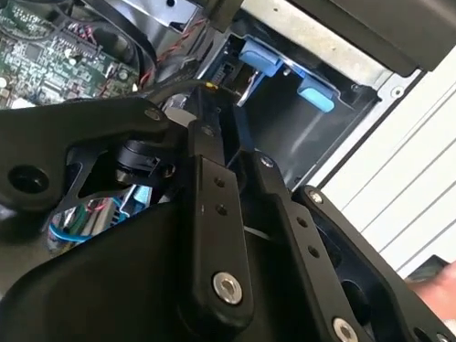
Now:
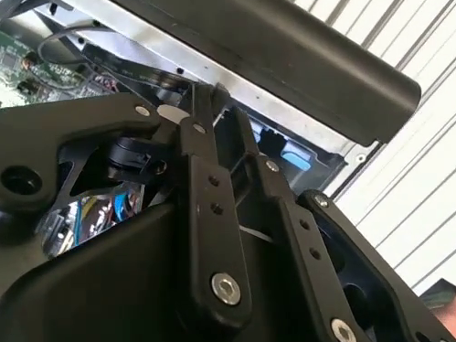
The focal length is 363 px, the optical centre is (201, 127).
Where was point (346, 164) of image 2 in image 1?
[379, 100]
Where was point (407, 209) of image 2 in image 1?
[408, 178]
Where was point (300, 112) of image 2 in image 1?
[328, 30]
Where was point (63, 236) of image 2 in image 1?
hidden
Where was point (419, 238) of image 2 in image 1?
[419, 208]
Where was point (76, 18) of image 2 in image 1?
out of view
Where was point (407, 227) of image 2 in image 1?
[407, 196]
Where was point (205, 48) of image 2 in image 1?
out of view
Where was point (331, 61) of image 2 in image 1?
out of view
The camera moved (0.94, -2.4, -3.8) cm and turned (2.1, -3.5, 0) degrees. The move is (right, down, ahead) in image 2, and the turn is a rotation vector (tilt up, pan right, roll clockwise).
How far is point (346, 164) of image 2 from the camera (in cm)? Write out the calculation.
Same point in image 1: (379, 100)
Lens distortion: small
With the camera's turn undone = (379, 100) rotated by (-2.1, 3.5, 0) degrees = (407, 113)
Shift in x = 407 - 346 = 61 px
Pixels from centre = 407 - 201 = 206 px
Depth = (focal length * move right - pixels from centre * move ahead) / shift = (363 * 0.94 - 206 * (-3.8)) / 61 = (341.22 - (-782.8)) / 61 = 1124.02 / 61 = 18.4 cm
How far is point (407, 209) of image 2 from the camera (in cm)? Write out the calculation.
Same point in image 1: (408, 178)
Lens distortion: small
With the camera's turn undone = (408, 178) rotated by (-2.1, 3.5, 0) degrees = (440, 194)
Shift in x = 440 - 407 = 33 px
Pixels from centre = 440 - 201 = 239 px
Depth = (focal length * move right - pixels from centre * move ahead) / shift = (363 * 0.94 - 239 * (-3.8)) / 33 = (341.22 - (-908.2)) / 33 = 1249.42 / 33 = 37.9 cm
